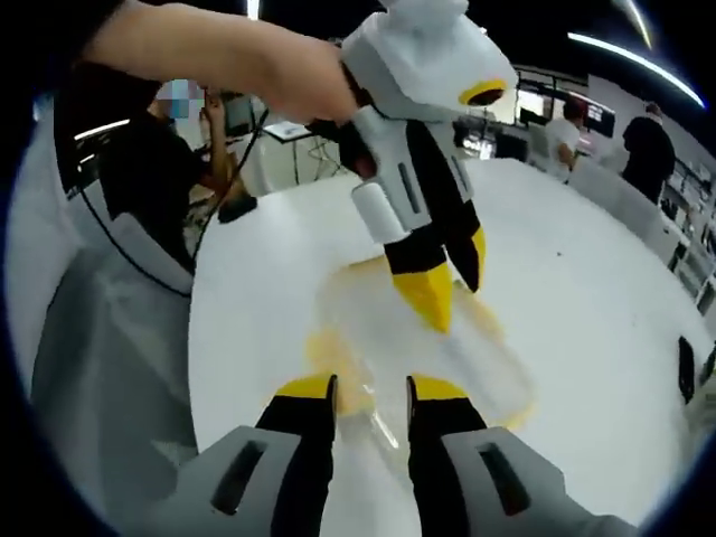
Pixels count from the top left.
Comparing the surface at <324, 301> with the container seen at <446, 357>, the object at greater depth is the surface at <324, 301>.
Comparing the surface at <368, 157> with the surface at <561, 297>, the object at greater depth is the surface at <561, 297>.
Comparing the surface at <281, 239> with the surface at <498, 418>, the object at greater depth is the surface at <281, 239>.
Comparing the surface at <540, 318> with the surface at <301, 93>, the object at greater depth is the surface at <540, 318>.
